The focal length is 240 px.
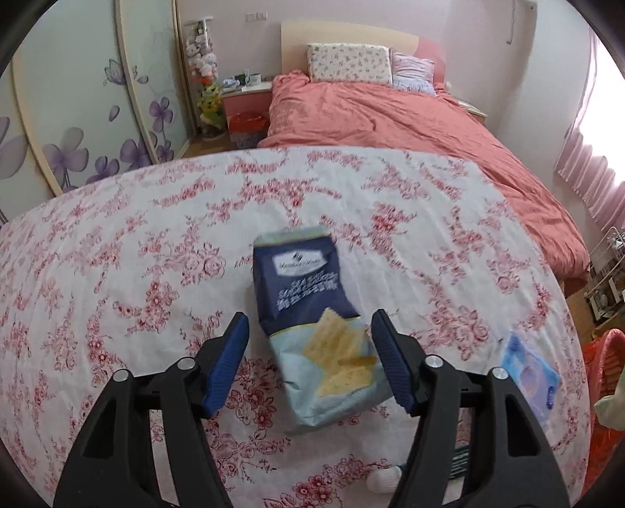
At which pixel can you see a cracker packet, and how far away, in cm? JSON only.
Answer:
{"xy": [316, 332], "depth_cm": 10.7}

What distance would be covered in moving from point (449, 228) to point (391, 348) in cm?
15.1

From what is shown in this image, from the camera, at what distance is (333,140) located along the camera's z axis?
81.7 centimetres

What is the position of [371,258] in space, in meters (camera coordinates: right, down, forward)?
(0.043, 0.002, 0.167)

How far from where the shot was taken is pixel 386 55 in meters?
1.374

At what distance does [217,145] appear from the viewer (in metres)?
1.793

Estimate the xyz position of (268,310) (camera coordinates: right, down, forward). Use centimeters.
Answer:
(-2.1, 2.8, 11.8)

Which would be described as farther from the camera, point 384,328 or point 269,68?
point 269,68

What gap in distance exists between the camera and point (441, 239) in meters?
0.180

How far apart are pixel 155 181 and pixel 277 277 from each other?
218 millimetres

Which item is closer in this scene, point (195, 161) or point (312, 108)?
point (195, 161)

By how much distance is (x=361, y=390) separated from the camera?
8.7 cm

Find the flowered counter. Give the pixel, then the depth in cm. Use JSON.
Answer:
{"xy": [117, 274], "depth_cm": 15.2}

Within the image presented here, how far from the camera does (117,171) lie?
3.163 ft

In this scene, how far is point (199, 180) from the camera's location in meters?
0.227

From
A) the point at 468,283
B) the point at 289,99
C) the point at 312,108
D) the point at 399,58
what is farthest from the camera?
the point at 399,58

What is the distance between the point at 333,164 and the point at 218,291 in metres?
0.174

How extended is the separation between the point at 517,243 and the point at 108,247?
40.7 cm

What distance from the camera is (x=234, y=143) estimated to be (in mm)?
1686
